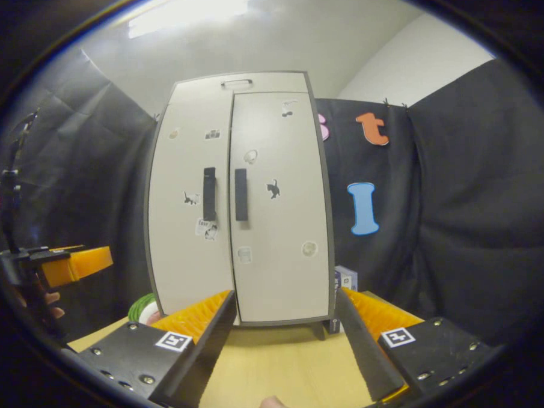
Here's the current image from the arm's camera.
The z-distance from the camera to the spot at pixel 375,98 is 1.317 m.
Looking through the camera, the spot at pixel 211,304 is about 0.120 m away.
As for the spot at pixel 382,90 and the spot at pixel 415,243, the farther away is the spot at pixel 382,90.
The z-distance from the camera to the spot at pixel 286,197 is 0.488 m.
